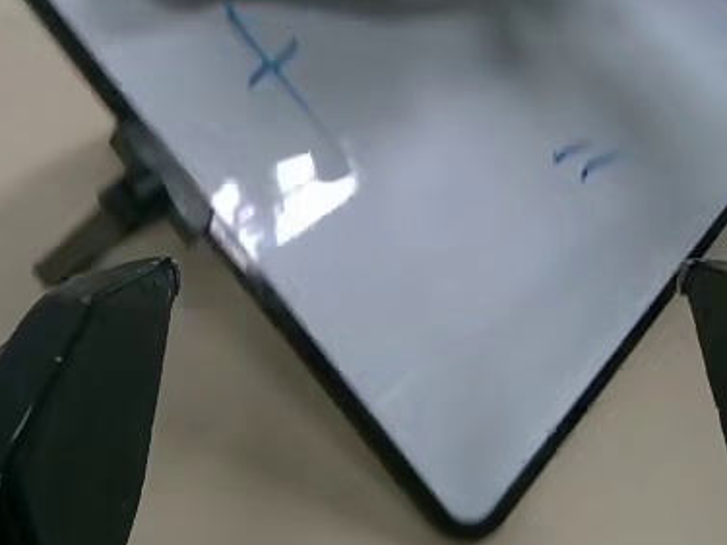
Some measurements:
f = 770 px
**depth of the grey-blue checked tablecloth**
Not found.

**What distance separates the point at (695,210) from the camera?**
26.5 centimeters.

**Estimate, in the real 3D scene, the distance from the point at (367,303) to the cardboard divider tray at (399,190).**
Cardboard divider tray not found.

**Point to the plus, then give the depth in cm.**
(270,59), 20.0 centimeters

